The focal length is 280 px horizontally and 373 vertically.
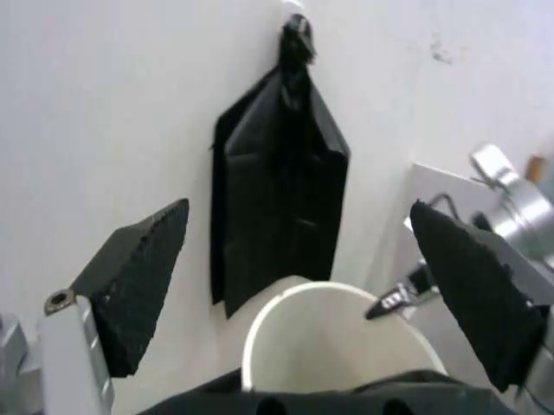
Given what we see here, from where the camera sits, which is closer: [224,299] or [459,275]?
[459,275]

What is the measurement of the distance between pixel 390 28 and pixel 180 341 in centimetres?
72.3

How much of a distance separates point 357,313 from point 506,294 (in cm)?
40.8

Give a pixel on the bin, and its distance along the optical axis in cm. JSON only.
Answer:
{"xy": [332, 345], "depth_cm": 48.5}

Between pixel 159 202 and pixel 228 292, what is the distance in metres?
0.177

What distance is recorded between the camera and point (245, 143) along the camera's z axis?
19.27 inches

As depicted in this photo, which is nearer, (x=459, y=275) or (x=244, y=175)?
(x=459, y=275)

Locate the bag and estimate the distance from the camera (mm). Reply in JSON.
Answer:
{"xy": [281, 194], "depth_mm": 578}

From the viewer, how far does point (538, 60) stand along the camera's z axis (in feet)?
4.006

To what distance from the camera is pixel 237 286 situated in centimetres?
54.9

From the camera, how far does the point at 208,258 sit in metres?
0.547

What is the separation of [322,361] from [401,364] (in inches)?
5.61

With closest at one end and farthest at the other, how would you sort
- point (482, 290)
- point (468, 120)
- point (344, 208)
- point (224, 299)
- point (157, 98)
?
point (482, 290) → point (157, 98) → point (224, 299) → point (344, 208) → point (468, 120)

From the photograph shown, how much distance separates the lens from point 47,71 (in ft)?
1.174

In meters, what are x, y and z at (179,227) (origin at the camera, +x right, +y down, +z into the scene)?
(-0.038, 0.006, 0.113)

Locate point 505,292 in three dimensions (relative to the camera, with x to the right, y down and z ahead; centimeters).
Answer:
(6.6, 1.8, 8.0)

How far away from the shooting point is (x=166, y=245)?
4.01 inches

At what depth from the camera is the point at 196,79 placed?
46.2 cm

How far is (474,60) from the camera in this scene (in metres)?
0.935
